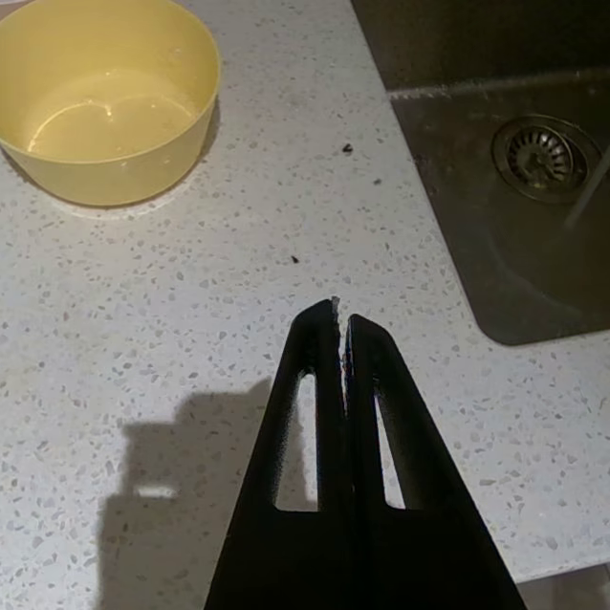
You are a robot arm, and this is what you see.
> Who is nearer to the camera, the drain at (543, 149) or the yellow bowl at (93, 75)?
yellow bowl
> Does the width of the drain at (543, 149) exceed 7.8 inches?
No
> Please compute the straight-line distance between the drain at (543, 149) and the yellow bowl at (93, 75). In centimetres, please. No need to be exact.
49
